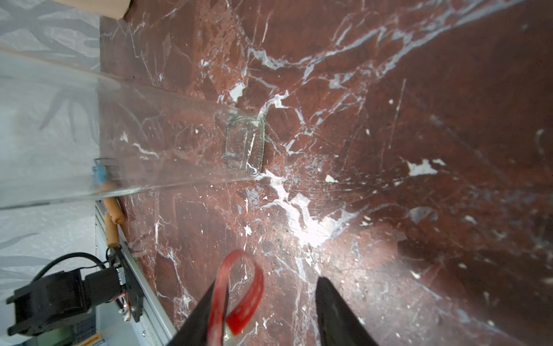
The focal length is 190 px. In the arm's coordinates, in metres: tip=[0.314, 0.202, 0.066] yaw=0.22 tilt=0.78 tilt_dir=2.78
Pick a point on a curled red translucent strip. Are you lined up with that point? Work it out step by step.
Curled red translucent strip: pixel (239, 312)
Where the gripper would land if it went straight down: (271, 285)
Error right in the image ≈ 0.008 m (measured parallel to the ground, though from here the point appears left of the landing spot)
Error up in the image ≈ 0.006 m (measured parallel to the ground, though from here the point appears below the landing spot)
Image right, in the arm's axes = (cos(yaw), sin(yaw)) = (cos(0.22), sin(0.22)) = (0.976, 0.218)
Image up, in the arm's axes = (-sin(yaw), cos(yaw)) = (-0.218, 0.976)
Move = error right × image right + error up × image up = 0.008 × (0.976, 0.218) + 0.006 × (-0.218, 0.976) = (0.006, 0.008) m
Goal = tip + move = (0.314, 0.202) + (0.006, 0.008) = (0.320, 0.210) m
Length of the move = √(0.006² + 0.008²) = 0.010 m
Lined up (within 0.02 m)? 0.010 < 0.02, so yes
